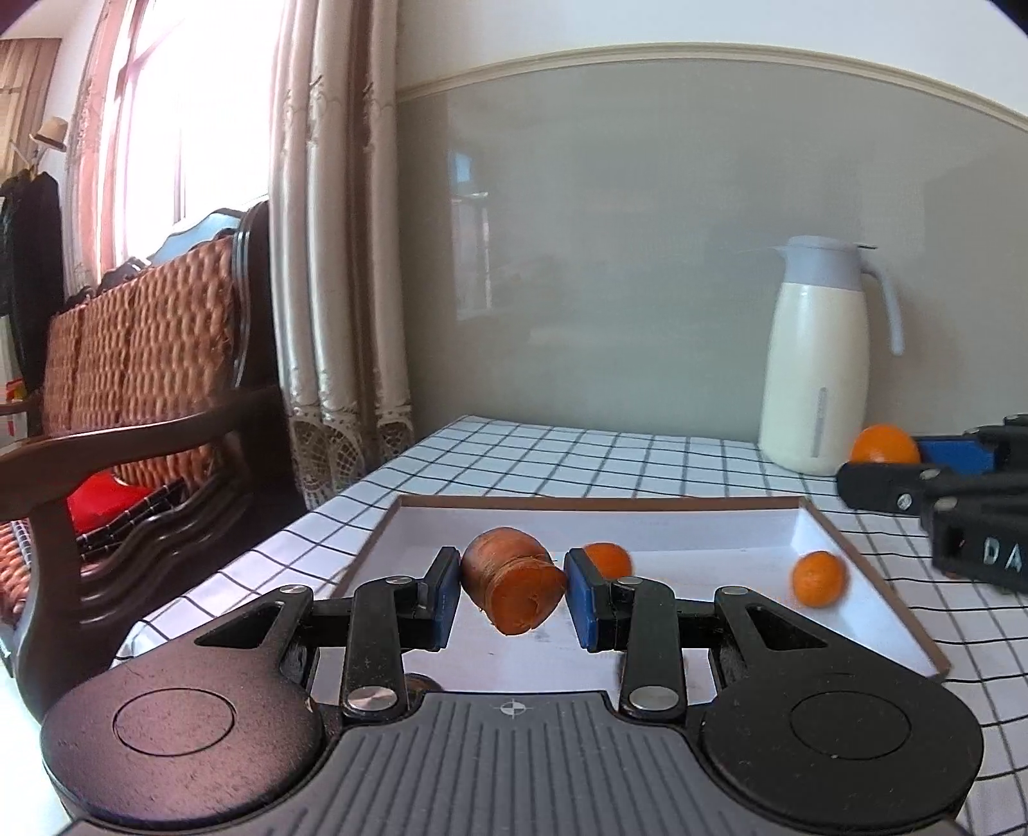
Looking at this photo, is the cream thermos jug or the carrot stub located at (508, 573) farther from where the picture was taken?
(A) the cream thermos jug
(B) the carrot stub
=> A
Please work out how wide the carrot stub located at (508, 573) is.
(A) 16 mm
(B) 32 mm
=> B
